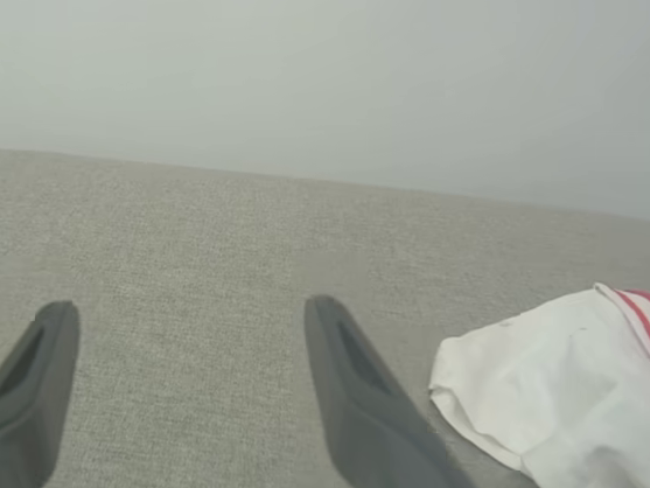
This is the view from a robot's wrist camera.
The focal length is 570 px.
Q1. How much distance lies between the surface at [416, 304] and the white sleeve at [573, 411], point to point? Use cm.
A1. About 9.9 cm, straight-line.

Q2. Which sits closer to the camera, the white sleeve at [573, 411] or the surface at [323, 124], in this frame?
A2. the white sleeve at [573, 411]

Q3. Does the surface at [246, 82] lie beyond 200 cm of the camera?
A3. no

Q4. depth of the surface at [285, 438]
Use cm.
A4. The depth is 22.3 cm.

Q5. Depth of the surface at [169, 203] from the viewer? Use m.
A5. Looks like 0.382 m.

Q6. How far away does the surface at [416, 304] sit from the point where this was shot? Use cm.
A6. It's 31.4 cm away.

